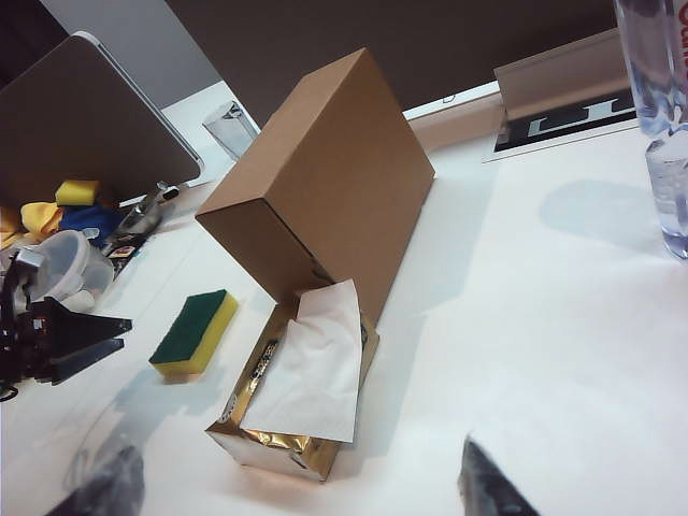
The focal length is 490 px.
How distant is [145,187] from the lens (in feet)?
3.488

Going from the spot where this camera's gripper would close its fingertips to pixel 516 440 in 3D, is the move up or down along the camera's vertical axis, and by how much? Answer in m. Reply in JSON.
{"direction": "down", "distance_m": 0.084}

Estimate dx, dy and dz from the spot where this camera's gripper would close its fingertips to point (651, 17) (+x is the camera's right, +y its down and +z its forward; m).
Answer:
(0.161, -0.158, 0.150)

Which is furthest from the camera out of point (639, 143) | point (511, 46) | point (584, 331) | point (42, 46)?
point (42, 46)

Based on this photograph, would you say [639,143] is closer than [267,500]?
No

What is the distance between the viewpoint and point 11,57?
2.301 m

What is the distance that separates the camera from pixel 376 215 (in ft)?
1.571

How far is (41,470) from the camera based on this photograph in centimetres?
58.6

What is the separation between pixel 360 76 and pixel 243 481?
38.8 cm

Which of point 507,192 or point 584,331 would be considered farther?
point 507,192

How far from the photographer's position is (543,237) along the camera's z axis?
437 millimetres

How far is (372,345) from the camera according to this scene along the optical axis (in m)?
0.437

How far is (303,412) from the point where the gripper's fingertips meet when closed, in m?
0.280

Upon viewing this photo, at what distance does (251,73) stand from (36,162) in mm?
640

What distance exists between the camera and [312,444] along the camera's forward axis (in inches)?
14.05

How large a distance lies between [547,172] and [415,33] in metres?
0.260

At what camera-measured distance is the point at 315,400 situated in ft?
1.202

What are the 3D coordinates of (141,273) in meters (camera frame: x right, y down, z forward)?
(-0.366, 0.030, 0.860)

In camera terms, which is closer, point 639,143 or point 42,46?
point 639,143

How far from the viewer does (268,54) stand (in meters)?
0.715

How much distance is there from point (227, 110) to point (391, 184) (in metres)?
0.547

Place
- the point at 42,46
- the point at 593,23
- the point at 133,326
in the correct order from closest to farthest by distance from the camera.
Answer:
the point at 593,23
the point at 133,326
the point at 42,46

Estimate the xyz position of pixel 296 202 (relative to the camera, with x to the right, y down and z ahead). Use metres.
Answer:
(-0.043, -0.043, 0.392)

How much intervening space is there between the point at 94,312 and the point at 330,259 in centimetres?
61.0

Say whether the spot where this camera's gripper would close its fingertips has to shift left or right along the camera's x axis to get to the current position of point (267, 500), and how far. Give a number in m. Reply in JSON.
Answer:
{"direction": "left", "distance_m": 0.057}

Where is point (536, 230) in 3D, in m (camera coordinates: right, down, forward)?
(0.170, -0.024, 0.447)

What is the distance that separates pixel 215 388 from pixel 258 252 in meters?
0.189
